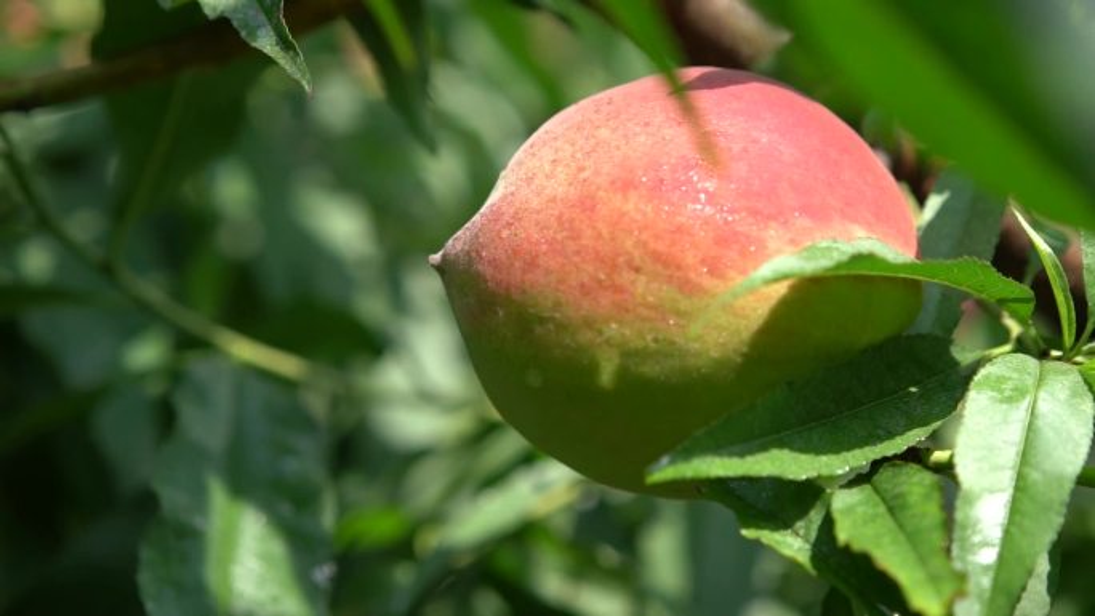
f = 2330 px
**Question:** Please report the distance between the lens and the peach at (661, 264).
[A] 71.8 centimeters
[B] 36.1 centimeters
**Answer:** B

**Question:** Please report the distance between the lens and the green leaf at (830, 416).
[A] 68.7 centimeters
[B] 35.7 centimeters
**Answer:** B

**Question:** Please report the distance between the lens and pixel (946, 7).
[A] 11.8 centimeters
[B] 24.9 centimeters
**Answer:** B

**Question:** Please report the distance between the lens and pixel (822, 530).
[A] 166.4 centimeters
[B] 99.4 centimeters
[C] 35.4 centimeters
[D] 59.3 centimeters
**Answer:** C

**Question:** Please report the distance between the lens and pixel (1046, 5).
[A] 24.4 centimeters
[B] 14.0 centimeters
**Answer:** A

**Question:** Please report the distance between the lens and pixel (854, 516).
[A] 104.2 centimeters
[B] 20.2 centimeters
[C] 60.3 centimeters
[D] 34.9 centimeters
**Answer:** D

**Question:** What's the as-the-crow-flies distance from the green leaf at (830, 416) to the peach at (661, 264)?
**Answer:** 3.5 centimeters.

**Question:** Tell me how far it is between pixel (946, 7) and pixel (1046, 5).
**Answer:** 1.1 centimeters.

